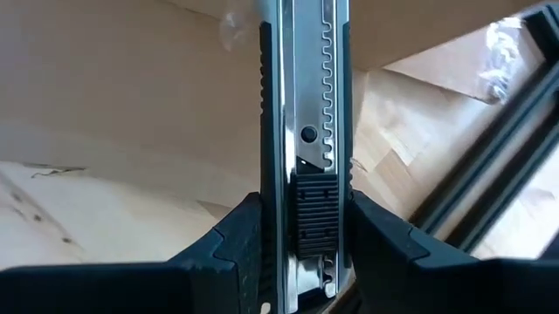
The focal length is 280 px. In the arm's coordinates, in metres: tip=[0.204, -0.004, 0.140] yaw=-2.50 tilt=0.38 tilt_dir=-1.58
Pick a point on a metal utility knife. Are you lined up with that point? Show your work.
Metal utility knife: at (306, 147)
Where the gripper would land: (307, 205)
Error right in the picture ≈ -0.005 m
Error up in the picture ≈ 0.023 m
Picture right, in the arm's axes = (cos(yaw), sin(yaw)) = (cos(-2.50), sin(-2.50)) = (-0.801, -0.598)
Picture up, in the arm's axes = (-sin(yaw), cos(yaw)) = (0.598, -0.801)
Move = error right * picture right + error up * picture up = -0.005 * (-0.801, -0.598) + 0.023 * (0.598, -0.801) = (0.018, -0.015) m
New position = tip + move = (0.204, -0.004) + (0.018, -0.015) = (0.222, -0.019) m
Length of the move = sqrt(0.018^2 + (-0.015)^2) = 0.023 m
Lined up (within 0.02 m)? 0.023 >= 0.02, so no
